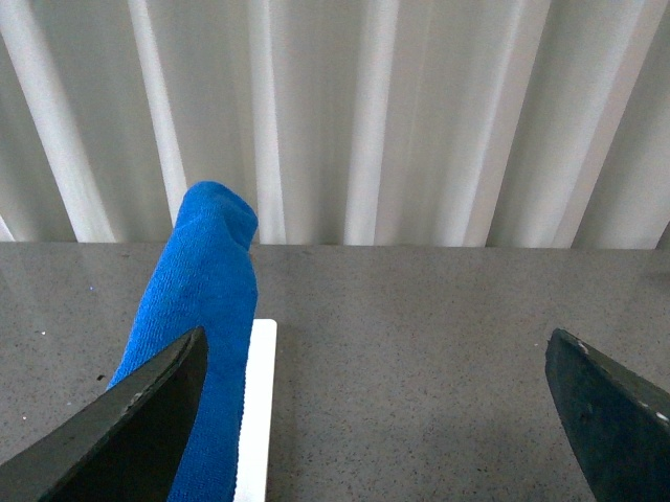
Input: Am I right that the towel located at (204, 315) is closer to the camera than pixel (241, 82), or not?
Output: yes
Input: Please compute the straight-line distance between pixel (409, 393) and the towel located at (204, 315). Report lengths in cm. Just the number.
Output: 30.5
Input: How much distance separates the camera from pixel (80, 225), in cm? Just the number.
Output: 66.4
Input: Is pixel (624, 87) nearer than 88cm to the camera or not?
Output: yes
